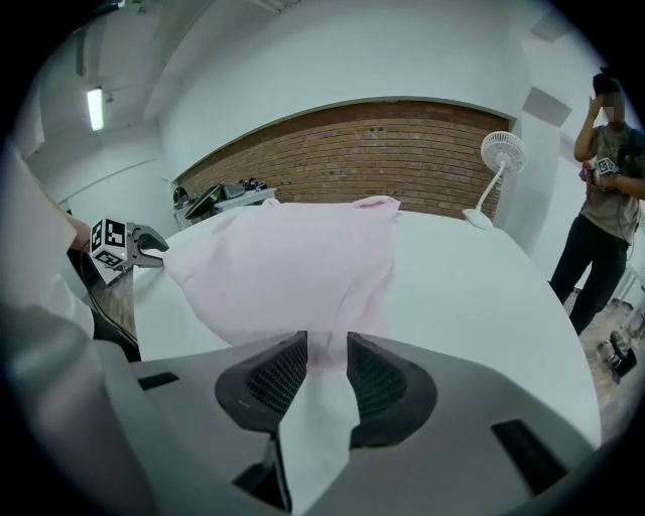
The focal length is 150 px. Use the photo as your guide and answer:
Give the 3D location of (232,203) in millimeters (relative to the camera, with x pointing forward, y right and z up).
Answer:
(1137, -804, 496)

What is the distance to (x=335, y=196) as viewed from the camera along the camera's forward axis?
1434 mm

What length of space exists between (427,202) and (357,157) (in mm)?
719

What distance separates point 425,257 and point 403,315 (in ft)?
0.419

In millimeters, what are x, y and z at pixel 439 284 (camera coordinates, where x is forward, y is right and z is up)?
(168, 147, -31)

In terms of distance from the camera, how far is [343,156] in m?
1.196

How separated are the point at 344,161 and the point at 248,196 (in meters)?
0.925

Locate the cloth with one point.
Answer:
(282, 271)

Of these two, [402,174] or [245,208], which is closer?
[245,208]

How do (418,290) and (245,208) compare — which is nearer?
(418,290)

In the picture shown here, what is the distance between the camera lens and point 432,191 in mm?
1053

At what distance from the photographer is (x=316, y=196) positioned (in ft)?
4.945

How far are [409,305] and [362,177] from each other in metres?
1.366

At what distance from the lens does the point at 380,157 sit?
42.69 inches

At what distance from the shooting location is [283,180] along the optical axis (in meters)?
1.554

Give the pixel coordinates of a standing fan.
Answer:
(499, 155)

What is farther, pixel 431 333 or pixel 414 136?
pixel 414 136

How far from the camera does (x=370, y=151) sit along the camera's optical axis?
1087mm

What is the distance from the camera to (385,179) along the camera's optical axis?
3.836 ft

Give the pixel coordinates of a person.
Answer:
[605, 151]
